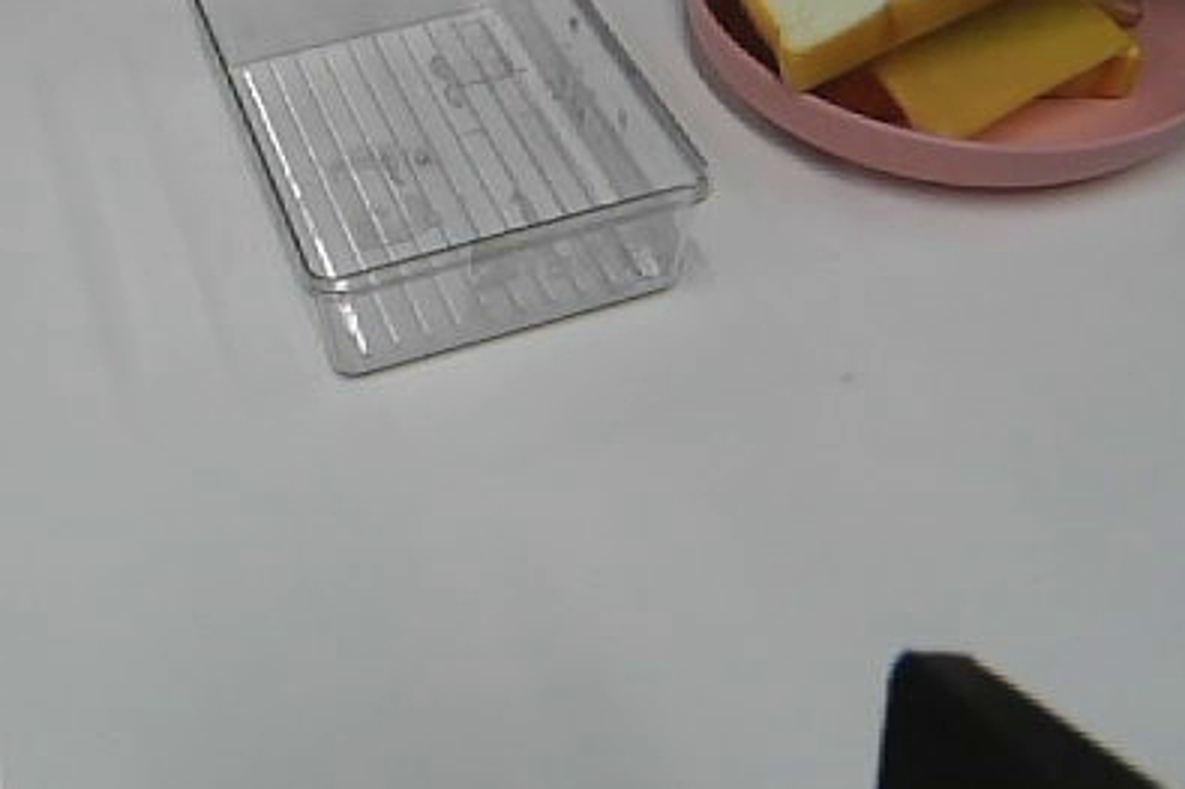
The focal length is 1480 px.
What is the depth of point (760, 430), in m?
0.46
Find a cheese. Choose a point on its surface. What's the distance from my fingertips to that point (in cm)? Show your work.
Where the fingertips would meet: at (425, 767), depth ≈ 12.1 cm
Cheese: at (955, 82), depth ≈ 52.9 cm
Forward = object depth − fingertip depth = 52.9 − 12.1 = 40.8 cm
Right of the fingertips ≈ 18.8 cm
Down from the fingertips ≈ -13.7 cm
Straight-line distance = √(forward² + right² + down²) = √(40.8² + 18.8² + (-13.7)²) = 47.0 cm
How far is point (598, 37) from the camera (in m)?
0.51
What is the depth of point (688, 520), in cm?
43.4
